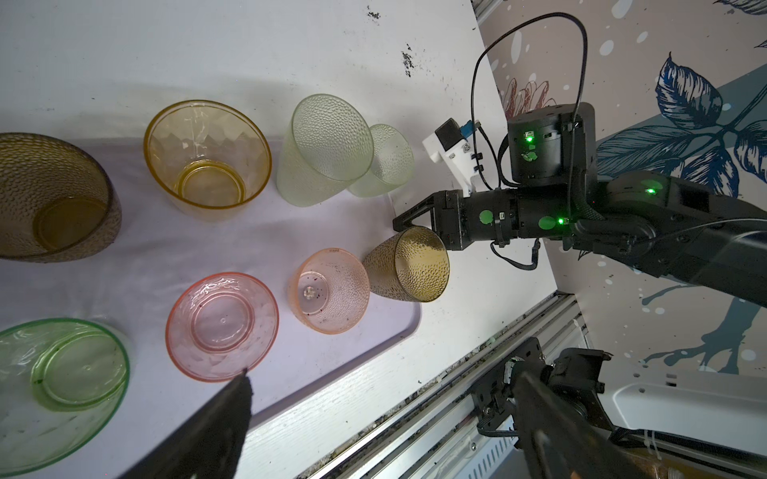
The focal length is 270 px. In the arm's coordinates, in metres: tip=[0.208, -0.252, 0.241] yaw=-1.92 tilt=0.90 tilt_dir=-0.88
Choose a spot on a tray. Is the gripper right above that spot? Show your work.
Tray: at (121, 288)
Where the gripper would land: (259, 342)
Gap right in the picture ≈ -0.115 m
Gap up in the picture ≈ 0.047 m
Picture right, in the arm's axes = (cos(yaw), sin(yaw)) = (cos(-1.92), sin(-1.92)) = (-0.342, -0.940)
Picture up, in the arm's axes = (-sin(yaw), cos(yaw)) = (0.940, -0.342)
Move = gap right × picture right + gap up × picture up = -0.115 × (-0.342, -0.940) + 0.047 × (0.940, -0.342) = (0.084, 0.092) m
Goal = tip + move = (0.208, -0.252) + (0.084, 0.092) = (0.292, -0.160) m
Length of the move = √(0.084² + 0.092²) = 0.125 m
Lined up (within 0.02 m)? 0.125 ≥ 0.02, so no
